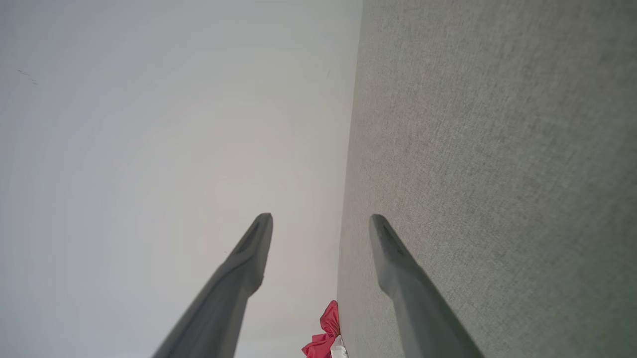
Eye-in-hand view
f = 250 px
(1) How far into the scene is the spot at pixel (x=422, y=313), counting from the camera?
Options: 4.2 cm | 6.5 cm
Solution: 6.5 cm
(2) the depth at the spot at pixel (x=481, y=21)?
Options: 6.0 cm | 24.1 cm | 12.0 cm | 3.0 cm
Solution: 12.0 cm
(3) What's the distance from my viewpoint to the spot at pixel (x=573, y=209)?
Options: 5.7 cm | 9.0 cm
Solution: 9.0 cm
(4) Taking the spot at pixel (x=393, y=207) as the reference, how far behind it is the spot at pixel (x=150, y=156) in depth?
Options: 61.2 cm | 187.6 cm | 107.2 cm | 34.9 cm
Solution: 34.9 cm
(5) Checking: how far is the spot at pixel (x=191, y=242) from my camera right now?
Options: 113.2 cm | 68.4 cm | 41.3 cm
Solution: 68.4 cm
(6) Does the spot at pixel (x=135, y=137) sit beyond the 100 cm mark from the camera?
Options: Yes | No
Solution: No
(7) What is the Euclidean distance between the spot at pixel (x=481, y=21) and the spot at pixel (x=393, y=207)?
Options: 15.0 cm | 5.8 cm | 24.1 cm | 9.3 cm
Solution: 15.0 cm
